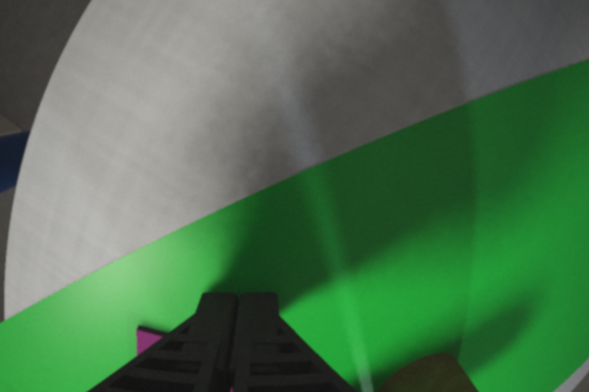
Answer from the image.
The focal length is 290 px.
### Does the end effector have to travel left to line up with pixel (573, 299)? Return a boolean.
false

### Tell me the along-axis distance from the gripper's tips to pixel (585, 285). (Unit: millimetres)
13 mm

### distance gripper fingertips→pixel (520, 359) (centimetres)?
17.1 cm

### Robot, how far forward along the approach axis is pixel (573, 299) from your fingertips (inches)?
0.5 in

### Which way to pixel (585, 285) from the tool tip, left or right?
right

